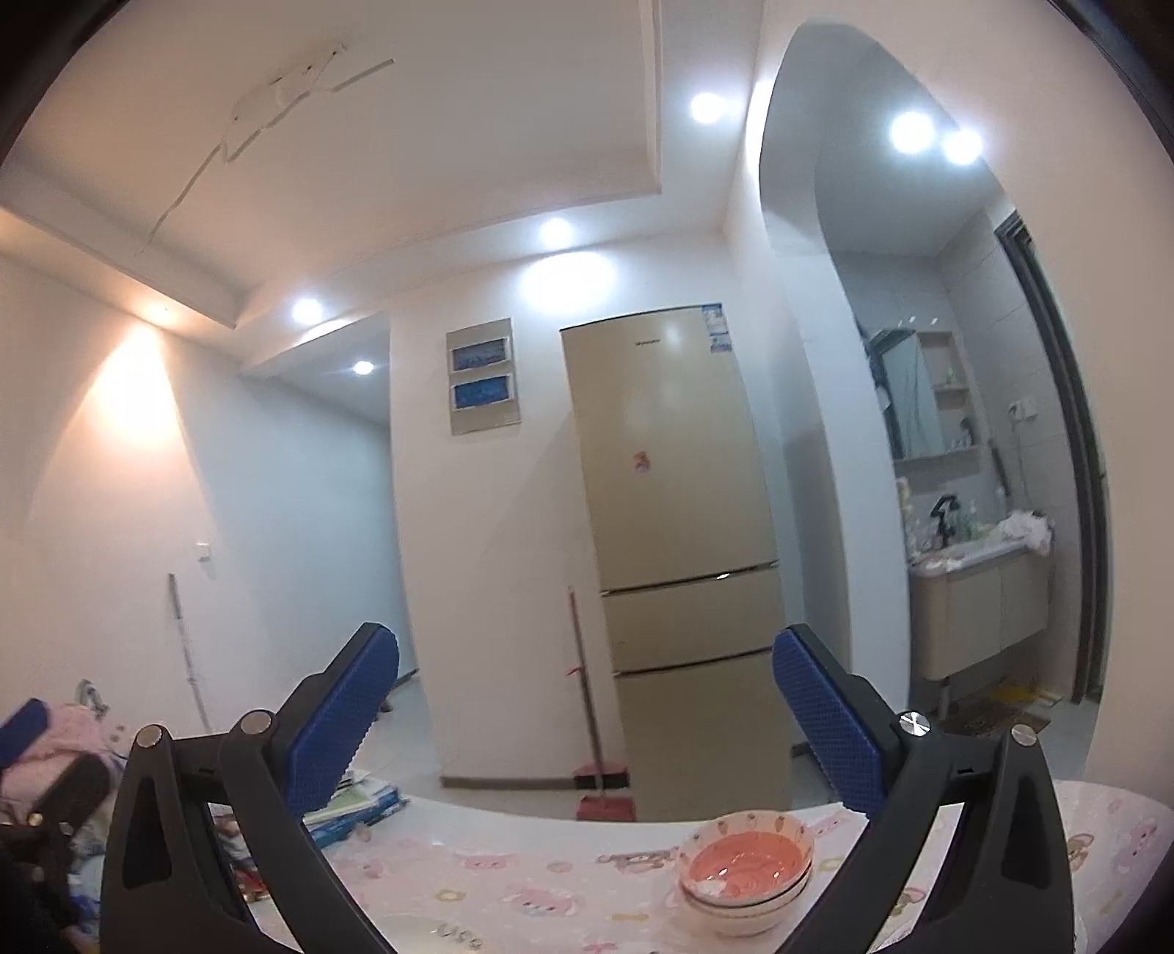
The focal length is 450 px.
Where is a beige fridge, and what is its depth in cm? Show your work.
Location: (682, 531)
Edge pixels: (600, 578), (776, 551)
Apparent size = √((776 - 600)² + (578 - 551)²) = 178 px
Physical size ≈ 50.9 cm
Depth = focal length × physical size / apparent size = 450 × 50.9 / 178 = 128.7 cm
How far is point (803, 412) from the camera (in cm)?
143.3
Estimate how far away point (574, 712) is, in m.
1.676
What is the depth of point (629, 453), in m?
1.281
